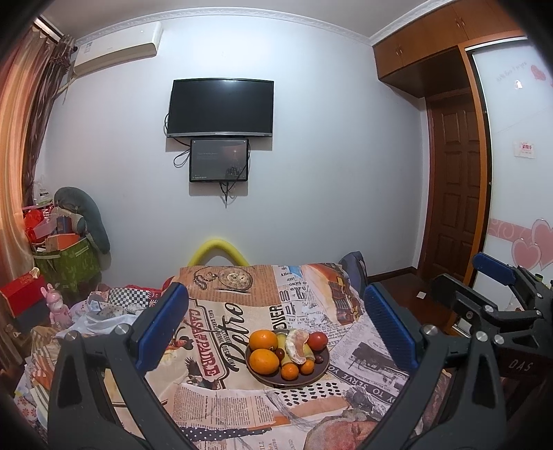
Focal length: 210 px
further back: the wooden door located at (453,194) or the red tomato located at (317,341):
The wooden door.
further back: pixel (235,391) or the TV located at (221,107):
The TV located at (221,107).
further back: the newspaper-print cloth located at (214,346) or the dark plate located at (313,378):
The newspaper-print cloth.
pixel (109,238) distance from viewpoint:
1.26 m.
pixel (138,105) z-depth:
1.14 m.
